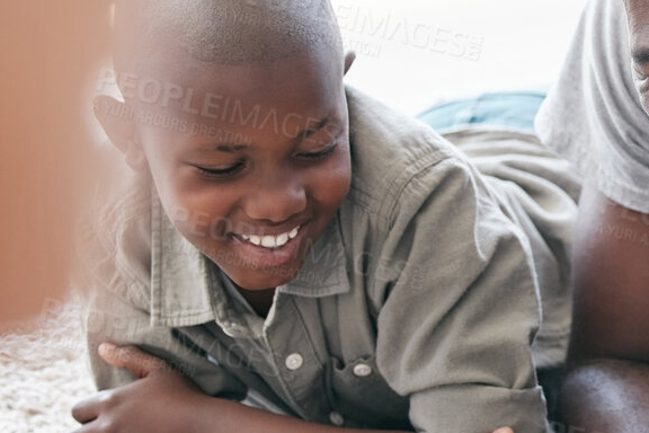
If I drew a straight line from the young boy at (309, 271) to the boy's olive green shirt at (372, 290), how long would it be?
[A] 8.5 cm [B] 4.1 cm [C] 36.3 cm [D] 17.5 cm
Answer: [B] 4.1 cm
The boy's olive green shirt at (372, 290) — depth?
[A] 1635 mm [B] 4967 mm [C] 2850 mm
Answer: [A] 1635 mm
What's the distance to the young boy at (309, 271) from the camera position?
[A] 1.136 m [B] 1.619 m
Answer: [B] 1.619 m
